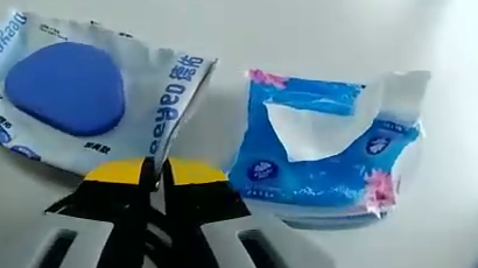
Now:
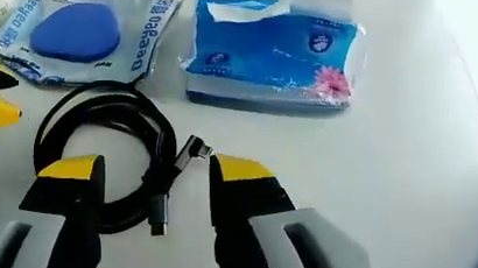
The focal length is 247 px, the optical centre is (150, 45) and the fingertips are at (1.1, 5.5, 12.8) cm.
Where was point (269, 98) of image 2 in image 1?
[312, 216]
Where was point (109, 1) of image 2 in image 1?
[113, 47]
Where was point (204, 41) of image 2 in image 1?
[251, 149]
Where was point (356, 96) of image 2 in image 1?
[399, 202]
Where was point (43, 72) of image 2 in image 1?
[14, 136]
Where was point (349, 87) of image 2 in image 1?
[394, 193]
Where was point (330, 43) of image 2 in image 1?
[387, 144]
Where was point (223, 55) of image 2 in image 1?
[269, 165]
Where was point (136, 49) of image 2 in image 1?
[149, 138]
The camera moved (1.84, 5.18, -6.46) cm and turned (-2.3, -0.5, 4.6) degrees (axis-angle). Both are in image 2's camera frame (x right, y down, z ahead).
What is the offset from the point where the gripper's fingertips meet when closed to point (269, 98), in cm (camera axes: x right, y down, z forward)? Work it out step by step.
In image 1: (312, 216)
Lens distortion: too large to triangulate
Depth by eye: about 16.5 cm
Right of the camera: about 8.9 cm
Down from the camera: about 3.9 cm
From the fingertips = (right, down, depth) - fingertips = (8.9, 3.9, 16.5) - (1.1, 5.5, 12.8) = (7.8, -1.6, 3.7) cm
Between the fingers? no
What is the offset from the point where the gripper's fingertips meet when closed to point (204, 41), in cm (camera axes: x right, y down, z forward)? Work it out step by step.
In image 1: (251, 149)
Lens distortion: too large to triangulate
Depth by eye: about 18.8 cm
Right of the camera = (x - centre x) * depth / focal length = (204 - 150) * 18.8 / 247 = 4.1 cm
Down from the camera = (y - centre y) * depth / focal length = (41 - 45) * 18.8 / 247 = -0.3 cm
From the fingertips = (right, down, depth) - fingertips = (4.1, -0.3, 18.8) - (1.1, 5.5, 12.8) = (3.0, -5.8, 6.0) cm
Between the fingers? no
